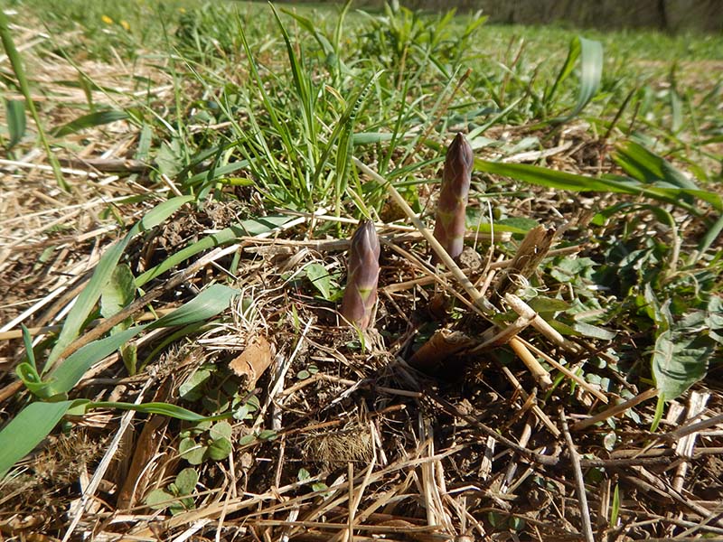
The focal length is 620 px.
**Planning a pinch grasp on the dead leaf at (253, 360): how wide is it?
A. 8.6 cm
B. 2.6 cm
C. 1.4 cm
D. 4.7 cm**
C

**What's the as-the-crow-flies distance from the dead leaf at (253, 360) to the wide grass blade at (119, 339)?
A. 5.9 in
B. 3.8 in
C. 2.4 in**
C

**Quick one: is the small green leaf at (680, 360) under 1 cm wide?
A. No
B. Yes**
A

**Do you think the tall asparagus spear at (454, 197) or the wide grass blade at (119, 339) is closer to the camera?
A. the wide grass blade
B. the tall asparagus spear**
A

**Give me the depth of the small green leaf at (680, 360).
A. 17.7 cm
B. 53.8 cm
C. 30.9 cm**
C

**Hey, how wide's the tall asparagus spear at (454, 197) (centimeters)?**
1.4 cm

